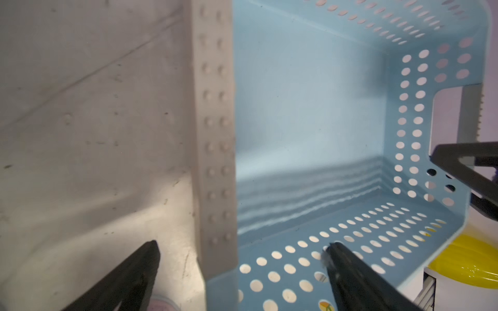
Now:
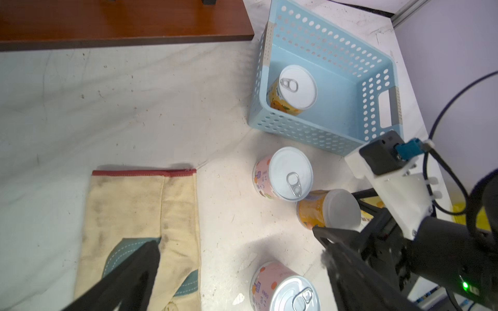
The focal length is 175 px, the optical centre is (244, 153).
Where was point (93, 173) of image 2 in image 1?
out of view
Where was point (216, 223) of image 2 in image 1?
out of view
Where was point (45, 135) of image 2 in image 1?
out of view
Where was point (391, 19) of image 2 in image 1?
out of view
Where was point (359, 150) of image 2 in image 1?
moved
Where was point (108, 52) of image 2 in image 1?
out of view
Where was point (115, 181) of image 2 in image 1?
out of view
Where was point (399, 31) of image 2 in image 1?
out of view
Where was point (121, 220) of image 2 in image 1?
out of view
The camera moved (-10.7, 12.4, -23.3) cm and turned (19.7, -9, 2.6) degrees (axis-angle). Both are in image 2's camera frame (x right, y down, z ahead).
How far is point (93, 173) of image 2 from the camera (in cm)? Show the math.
In image 1: out of view, so can't triangulate
Depth by eye ≈ 21.9 cm
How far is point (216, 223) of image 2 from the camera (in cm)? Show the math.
In image 1: out of view, so can't triangulate
Depth by eye ≈ 26.6 cm
